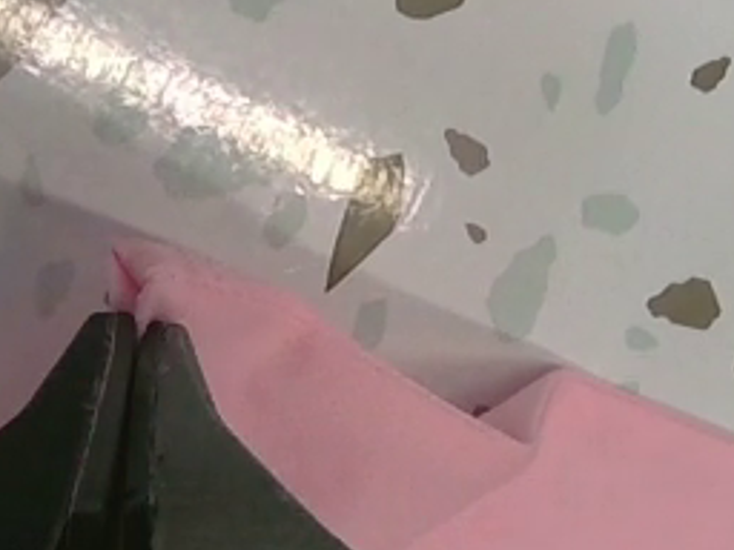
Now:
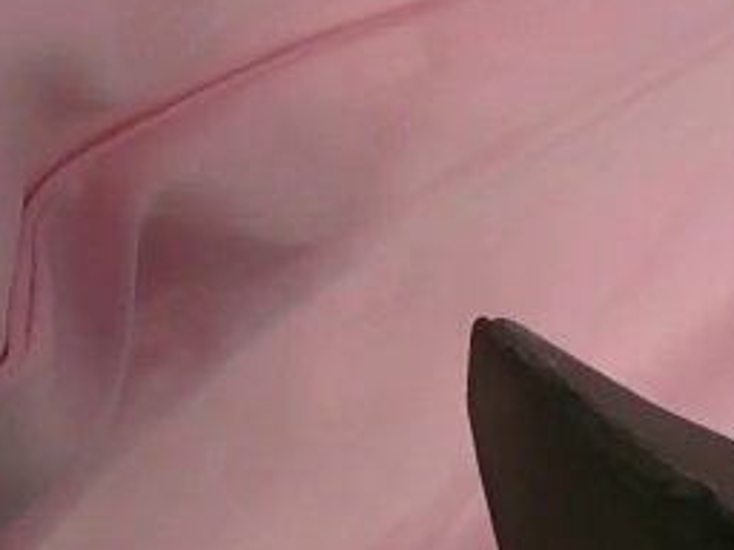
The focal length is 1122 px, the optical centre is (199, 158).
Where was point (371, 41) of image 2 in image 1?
out of view
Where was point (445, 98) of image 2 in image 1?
out of view
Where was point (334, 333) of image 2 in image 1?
out of view
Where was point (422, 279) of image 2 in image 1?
out of view
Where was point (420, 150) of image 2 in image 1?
out of view
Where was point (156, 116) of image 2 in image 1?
out of view
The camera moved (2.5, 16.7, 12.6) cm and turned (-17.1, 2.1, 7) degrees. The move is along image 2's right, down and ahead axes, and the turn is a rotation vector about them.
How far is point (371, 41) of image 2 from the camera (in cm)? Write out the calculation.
In image 1: out of view, so can't triangulate
Depth by eye ≈ 16.4 cm
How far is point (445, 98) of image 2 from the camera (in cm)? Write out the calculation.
In image 1: out of view, so can't triangulate
Depth by eye ≈ 17.2 cm
